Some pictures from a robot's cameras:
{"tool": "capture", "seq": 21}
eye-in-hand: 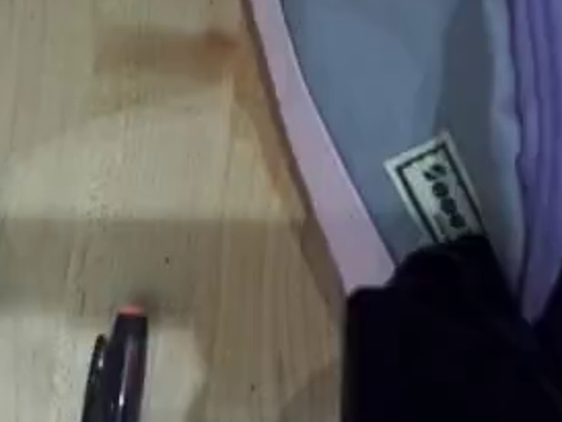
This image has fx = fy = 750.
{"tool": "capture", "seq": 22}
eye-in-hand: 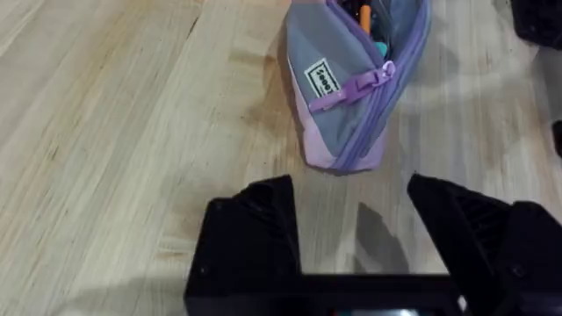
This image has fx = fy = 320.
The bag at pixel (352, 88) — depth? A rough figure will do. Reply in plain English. In camera coordinates, the bag at pixel (352, 88) has a depth of 24 centimetres.
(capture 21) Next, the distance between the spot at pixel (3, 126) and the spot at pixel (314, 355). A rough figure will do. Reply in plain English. Taking depth into account, the spot at pixel (3, 126) and the spot at pixel (314, 355) are 12 centimetres apart.
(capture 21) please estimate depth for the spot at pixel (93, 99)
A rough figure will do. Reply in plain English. The picture puts the spot at pixel (93, 99) at a depth of 25 centimetres.
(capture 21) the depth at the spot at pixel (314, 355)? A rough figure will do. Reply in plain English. The spot at pixel (314, 355) appears at a camera distance of 25 centimetres.
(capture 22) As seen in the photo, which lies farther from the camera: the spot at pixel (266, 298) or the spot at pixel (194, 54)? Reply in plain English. Measured from the camera, the farther of the spot at pixel (266, 298) and the spot at pixel (194, 54) is the spot at pixel (194, 54).
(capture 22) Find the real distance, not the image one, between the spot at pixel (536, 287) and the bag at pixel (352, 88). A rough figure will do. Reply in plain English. The Euclidean distance from the spot at pixel (536, 287) to the bag at pixel (352, 88) measures 16 centimetres.
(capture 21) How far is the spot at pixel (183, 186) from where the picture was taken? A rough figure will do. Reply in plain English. The spot at pixel (183, 186) appears at a camera distance of 25 centimetres.
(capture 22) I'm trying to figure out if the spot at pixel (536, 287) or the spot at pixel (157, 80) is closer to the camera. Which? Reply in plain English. Of the spot at pixel (536, 287) and the spot at pixel (157, 80), nearest the camera position is the spot at pixel (536, 287).
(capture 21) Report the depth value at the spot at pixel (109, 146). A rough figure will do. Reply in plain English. The spot at pixel (109, 146) has a depth from the camera of 25 centimetres.
